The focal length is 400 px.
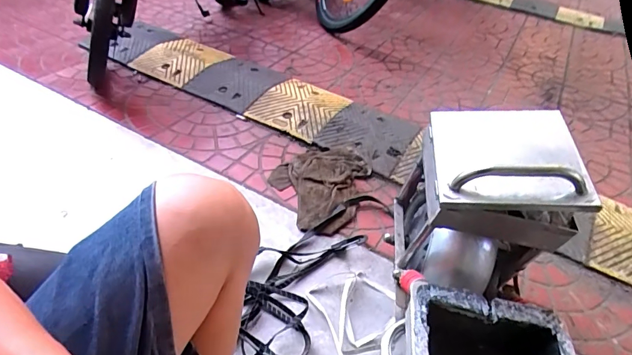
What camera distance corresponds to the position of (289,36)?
5.755 ft

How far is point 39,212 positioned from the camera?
1.39m

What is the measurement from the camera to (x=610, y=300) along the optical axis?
0.88 m

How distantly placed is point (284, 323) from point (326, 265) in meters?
0.16

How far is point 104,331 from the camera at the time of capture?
345 mm

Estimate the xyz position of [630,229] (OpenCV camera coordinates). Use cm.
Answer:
(79.6, 13.1, 101.7)

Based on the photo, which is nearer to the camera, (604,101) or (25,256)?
(25,256)

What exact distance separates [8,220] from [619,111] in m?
2.32

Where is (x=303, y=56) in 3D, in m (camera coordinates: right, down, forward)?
(-0.052, -0.498, 1.654)

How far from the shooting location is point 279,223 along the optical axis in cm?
93.1

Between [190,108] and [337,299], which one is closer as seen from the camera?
[337,299]

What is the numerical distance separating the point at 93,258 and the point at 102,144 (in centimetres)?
94.2

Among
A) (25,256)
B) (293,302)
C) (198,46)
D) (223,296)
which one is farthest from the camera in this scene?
(198,46)

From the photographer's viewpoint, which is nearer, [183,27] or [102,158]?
[102,158]

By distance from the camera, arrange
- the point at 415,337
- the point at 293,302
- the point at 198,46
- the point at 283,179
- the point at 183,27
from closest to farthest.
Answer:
the point at 415,337 → the point at 293,302 → the point at 283,179 → the point at 198,46 → the point at 183,27

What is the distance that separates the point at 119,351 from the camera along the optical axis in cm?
34.9

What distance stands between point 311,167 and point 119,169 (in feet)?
1.89

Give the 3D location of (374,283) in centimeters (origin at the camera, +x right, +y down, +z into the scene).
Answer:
(12.4, 22.5, 84.7)

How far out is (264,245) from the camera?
867 mm

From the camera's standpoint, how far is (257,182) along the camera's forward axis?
3.359ft

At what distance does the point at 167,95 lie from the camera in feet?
4.18

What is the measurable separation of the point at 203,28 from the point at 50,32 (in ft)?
1.83

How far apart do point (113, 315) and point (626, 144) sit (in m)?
1.66
